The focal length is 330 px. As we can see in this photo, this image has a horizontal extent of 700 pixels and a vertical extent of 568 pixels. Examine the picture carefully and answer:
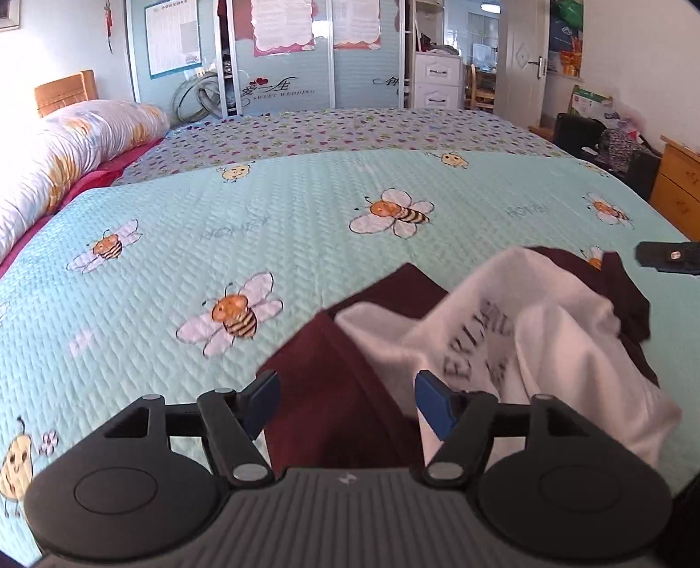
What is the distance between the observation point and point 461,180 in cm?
70.7

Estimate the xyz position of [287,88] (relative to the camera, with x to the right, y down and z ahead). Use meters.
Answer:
(-0.446, -1.414, 2.045)

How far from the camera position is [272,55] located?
6.124ft

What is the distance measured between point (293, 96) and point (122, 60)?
1354 mm

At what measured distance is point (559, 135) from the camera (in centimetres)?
148.2

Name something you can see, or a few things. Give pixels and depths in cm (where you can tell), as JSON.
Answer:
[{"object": "bee-print bedspread", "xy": [262, 243], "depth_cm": 50.8}, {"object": "heart-print cover", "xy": [352, 132], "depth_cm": 106.8}, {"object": "rolled floral duvet", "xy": [62, 158]}, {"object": "wooden dresser", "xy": [681, 190]}]

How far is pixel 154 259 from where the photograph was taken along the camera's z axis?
0.488 m

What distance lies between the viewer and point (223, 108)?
204.5 centimetres

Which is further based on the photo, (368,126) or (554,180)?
(368,126)

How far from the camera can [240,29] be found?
5.537ft

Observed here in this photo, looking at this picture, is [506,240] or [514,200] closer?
[506,240]

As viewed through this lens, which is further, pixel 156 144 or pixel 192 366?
pixel 156 144

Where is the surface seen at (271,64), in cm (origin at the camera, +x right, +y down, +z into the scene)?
(-55.0, -156.5, 190.8)

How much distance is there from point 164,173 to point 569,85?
281.4 cm

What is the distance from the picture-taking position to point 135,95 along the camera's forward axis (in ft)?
5.880

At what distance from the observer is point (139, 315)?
38.5 cm

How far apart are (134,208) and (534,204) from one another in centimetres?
91.1

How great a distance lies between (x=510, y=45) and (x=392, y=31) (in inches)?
53.73
